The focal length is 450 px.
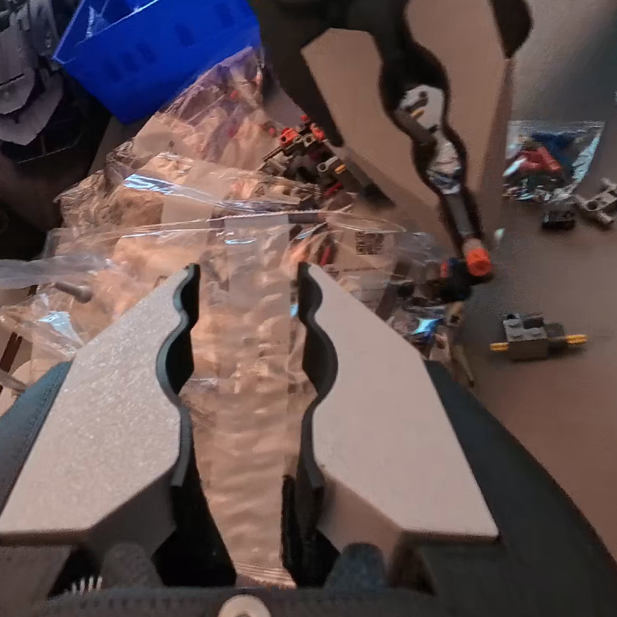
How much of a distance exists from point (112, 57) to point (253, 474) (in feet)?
1.459

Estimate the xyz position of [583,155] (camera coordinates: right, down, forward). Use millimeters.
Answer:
(155, -88, 287)

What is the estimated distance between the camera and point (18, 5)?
43.5 cm

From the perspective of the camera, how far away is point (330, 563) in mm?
214

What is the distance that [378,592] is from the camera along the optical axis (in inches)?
2.09

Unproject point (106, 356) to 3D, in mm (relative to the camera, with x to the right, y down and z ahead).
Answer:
(-44, 10, 89)

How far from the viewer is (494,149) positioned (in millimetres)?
169

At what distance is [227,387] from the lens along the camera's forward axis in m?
0.259

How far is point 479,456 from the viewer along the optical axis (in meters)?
0.077

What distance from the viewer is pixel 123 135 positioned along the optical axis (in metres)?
0.521

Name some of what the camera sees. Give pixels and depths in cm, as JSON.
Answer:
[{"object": "sealed small bag", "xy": [551, 152], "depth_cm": 29.4}, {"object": "blue bin", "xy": [165, 37], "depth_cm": 43.4}, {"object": "partly built dark module", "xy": [315, 158], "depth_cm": 35.3}]

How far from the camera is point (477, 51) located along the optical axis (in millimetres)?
163
